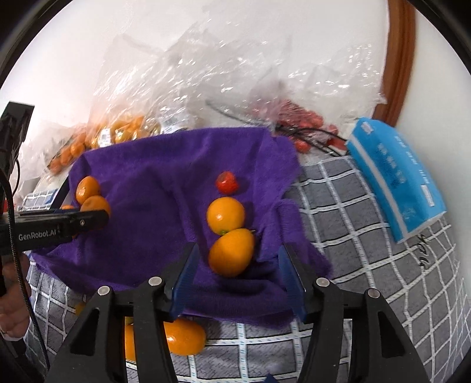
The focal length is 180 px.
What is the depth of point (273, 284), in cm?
11.8
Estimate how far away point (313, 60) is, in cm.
26.9
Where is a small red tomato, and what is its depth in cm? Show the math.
Position in the image: (227, 182)
Edges: (221, 173), (232, 194)
Apparent size = sqrt((232 - 221)**2 + (194 - 173)**2) = 24 px
Actual size ~ 2.5 cm
Distance = focal length * actual size / apparent size = 180 * 2.5 / 24 = 18.8 cm
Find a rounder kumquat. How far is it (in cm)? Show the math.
Position in the image: (226, 215)
Edges: (207, 222), (243, 207)
Apparent size = sqrt((243 - 207)**2 + (222 - 207)**2) = 39 px
Actual size ~ 3.5 cm
Distance = focal length * actual size / apparent size = 180 * 3.5 / 39 = 16.2 cm
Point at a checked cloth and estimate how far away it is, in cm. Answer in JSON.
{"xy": [368, 236], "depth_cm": 14.6}
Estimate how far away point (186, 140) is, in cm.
22.5
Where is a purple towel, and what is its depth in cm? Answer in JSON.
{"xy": [153, 188], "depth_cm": 20.5}
